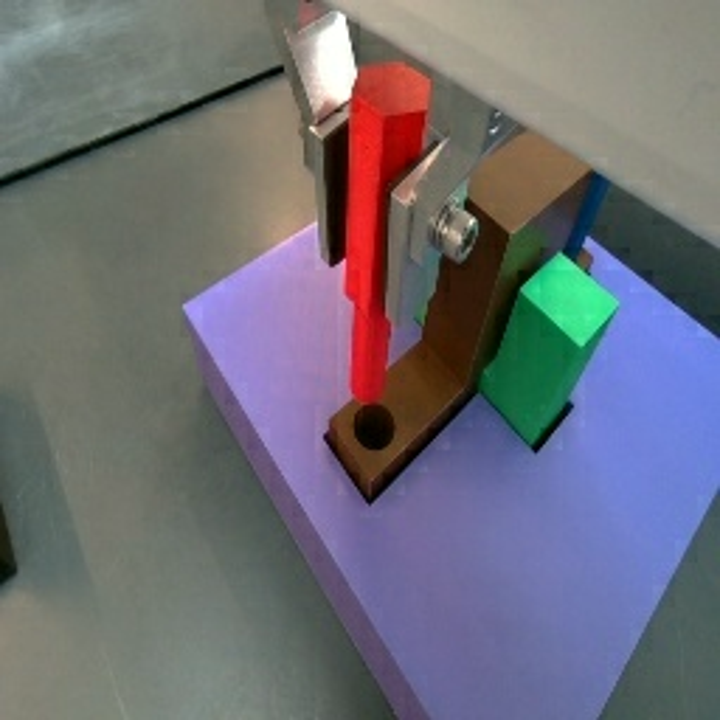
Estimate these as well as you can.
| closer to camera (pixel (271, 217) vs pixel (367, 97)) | Pixel (367, 97) |
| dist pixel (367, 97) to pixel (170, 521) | 0.200 meters |
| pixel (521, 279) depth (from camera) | 0.186 meters |
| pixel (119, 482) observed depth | 0.248 meters |
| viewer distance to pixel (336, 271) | 0.260 meters |
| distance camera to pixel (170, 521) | 0.239 meters |
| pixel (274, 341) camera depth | 0.233 meters |
